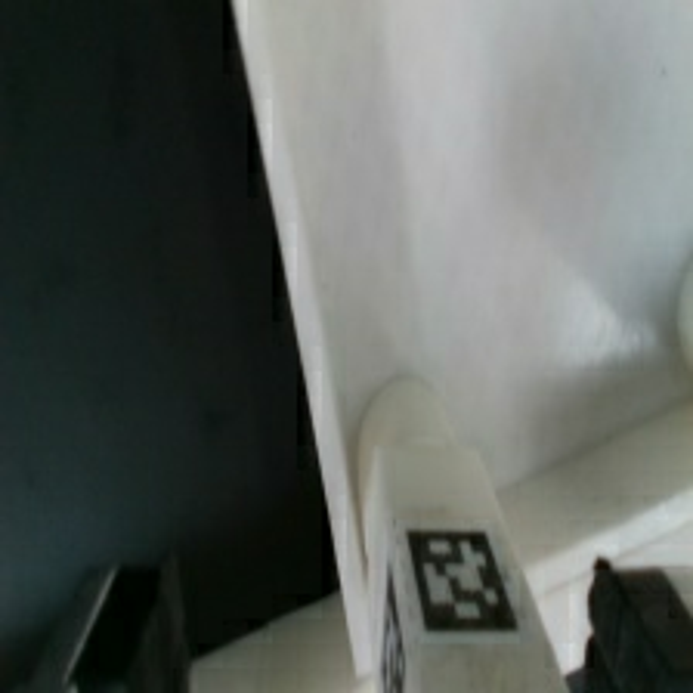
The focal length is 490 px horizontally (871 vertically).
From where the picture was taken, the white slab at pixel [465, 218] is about 16 centimeters away.
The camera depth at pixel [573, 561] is 15 centimeters.
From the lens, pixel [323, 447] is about 14 centimeters away.
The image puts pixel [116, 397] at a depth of 16 centimeters.
